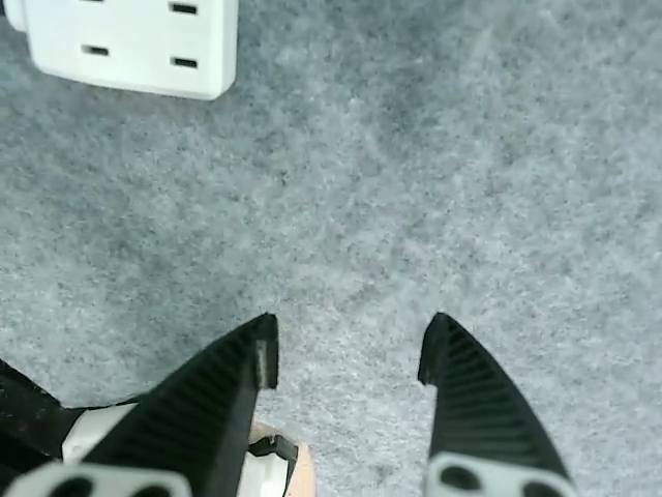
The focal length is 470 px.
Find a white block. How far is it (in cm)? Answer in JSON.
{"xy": [136, 42], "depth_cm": 11.6}
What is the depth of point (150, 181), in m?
0.158
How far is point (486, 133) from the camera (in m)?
0.144
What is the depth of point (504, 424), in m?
0.086
